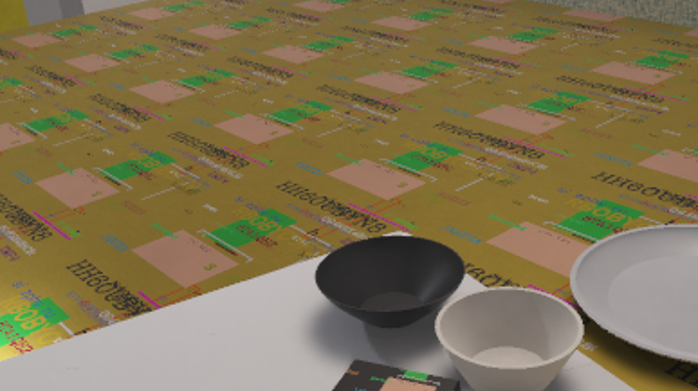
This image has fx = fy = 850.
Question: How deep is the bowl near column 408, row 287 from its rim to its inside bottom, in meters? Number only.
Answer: 0.031

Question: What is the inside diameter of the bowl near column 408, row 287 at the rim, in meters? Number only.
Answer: 0.102

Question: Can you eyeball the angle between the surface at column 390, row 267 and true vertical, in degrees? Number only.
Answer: 45

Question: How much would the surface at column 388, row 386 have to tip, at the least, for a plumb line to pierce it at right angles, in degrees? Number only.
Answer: 0

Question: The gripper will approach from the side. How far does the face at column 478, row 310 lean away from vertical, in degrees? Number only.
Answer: 25

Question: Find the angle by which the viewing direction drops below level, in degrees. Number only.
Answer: 25

